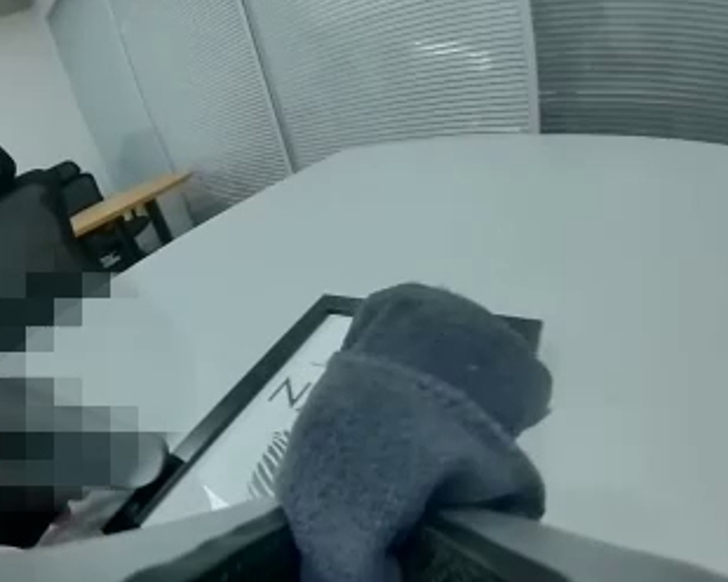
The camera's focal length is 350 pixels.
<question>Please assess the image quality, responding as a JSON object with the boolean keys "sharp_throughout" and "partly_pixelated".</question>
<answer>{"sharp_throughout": false, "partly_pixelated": true}</answer>
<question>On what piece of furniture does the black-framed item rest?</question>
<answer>A white table</answer>
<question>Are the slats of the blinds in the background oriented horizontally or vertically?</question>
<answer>Horizontally</answer>
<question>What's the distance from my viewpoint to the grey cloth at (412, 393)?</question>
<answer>8cm</answer>
